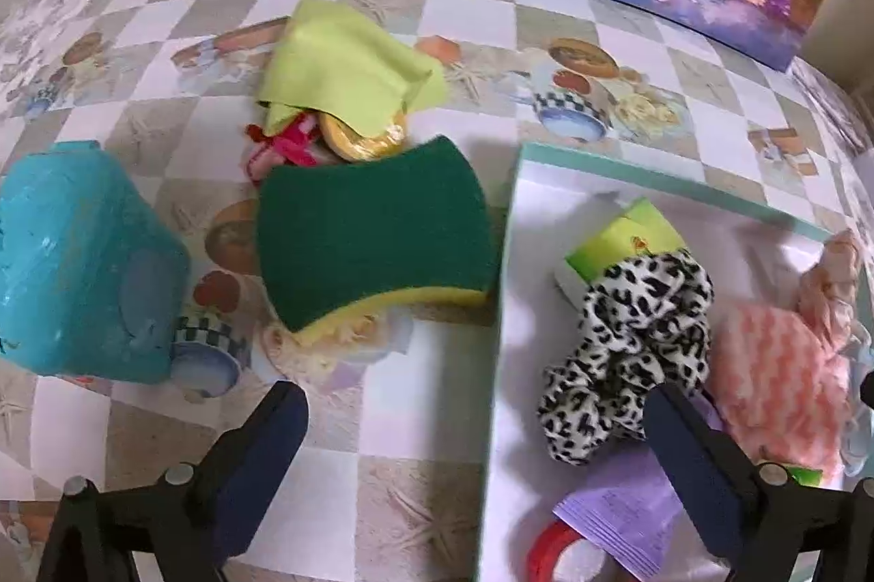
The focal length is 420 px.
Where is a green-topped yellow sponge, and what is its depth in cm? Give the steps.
Position in the image: (351, 239)
Edge pixels: (259, 261), (487, 216)
Size in the image = √((487 − 259)² + (261 − 216)²) = 232 px
Physical size ≈ 9.7 cm
Distance = focal length × physical size / size in the image = 420 × 9.7 / 232 = 17.6 cm
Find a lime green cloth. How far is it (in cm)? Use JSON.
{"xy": [336, 63], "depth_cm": 18.3}
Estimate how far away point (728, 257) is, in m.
0.228
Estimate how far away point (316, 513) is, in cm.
14.9
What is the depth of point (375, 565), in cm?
14.5
